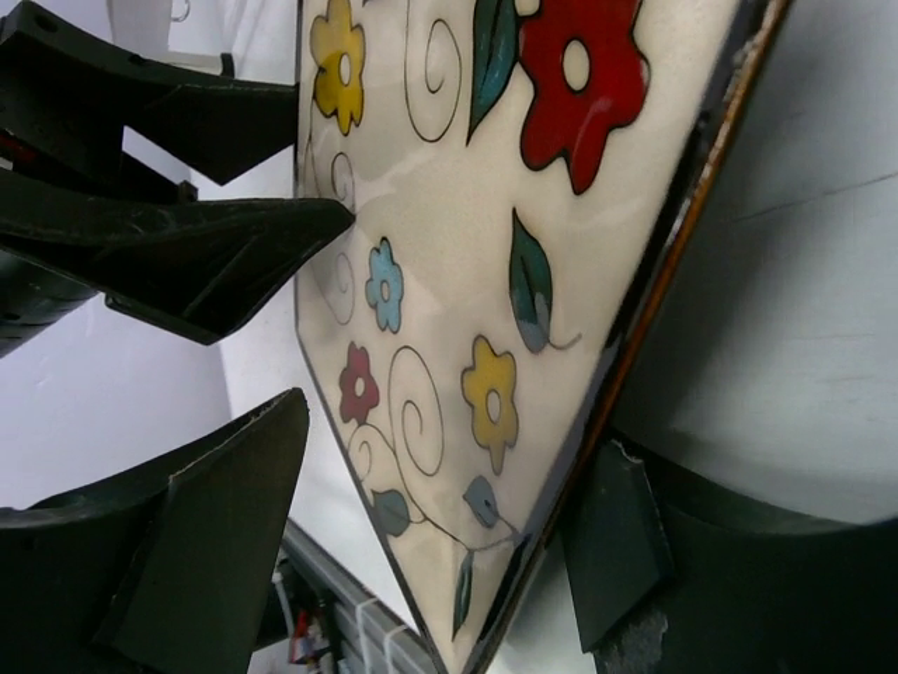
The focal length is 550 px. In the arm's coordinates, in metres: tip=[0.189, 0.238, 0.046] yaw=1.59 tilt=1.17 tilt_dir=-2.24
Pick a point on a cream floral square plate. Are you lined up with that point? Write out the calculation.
Cream floral square plate: pixel (519, 150)
Going straight down, the gripper lands at: (471, 397)
Gap right in the image ≈ 0.019 m
Gap up in the image ≈ 0.066 m
Image right, in the arm's axes = (cos(yaw), sin(yaw)) = (cos(1.59), sin(1.59)) = (-0.019, 1.000)
Image up, in the arm's axes = (-sin(yaw), cos(yaw)) = (-1.000, -0.019)
Move = gap right × image right + gap up × image up = 0.019 × (-0.019, 1.000) + 0.066 × (-1.000, -0.019) = (-0.066, 0.018) m
Target = tip + move = (0.189, 0.238) + (-0.066, 0.018) = (0.123, 0.256) m
Distance to move = √((-0.066)² + 0.018²) = 0.068 m
Lined up (within 0.02 m)? 0.068 ≥ 0.02, so no
